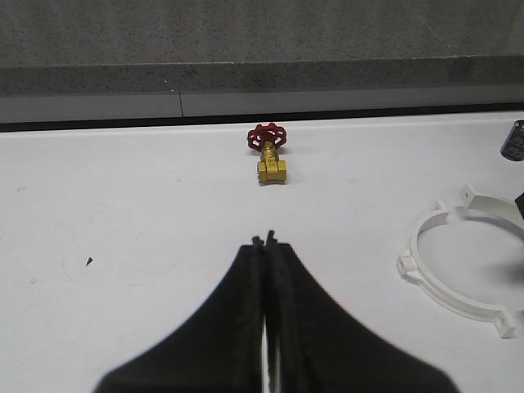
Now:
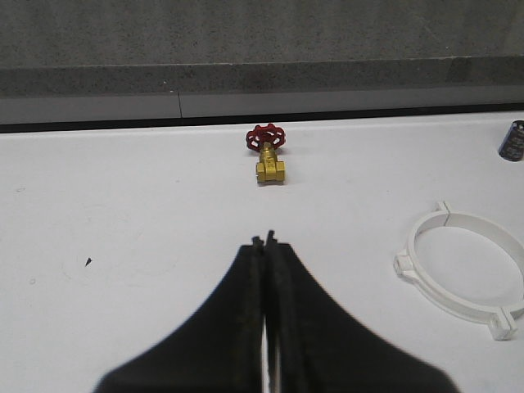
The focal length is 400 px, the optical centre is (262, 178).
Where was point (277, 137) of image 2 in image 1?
[279, 137]
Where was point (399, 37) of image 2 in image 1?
[401, 36]
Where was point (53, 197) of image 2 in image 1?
[54, 196]
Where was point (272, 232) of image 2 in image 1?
[272, 232]
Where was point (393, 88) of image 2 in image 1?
[395, 88]
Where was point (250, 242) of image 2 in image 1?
[250, 242]
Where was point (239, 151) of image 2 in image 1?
[240, 151]
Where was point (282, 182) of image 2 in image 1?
[284, 182]
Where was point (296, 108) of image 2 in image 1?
[298, 107]
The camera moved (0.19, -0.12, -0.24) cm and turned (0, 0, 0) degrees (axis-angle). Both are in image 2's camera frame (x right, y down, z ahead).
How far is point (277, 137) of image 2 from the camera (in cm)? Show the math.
In image 1: (279, 137)
Lens distortion: small
Without the rotation = (279, 137) rotated by (0, 0, 0) degrees = (279, 137)
Parallax in x = 279 - 277 = 2 px, too small to triangulate
Depth ≈ 52.4 cm
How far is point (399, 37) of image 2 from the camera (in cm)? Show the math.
In image 1: (401, 36)
Lens distortion: small
Without the rotation = (401, 36) rotated by (0, 0, 0) degrees = (401, 36)
Parallax in x = 401 - 399 = 2 px, too small to triangulate
Depth ≈ 59.0 cm
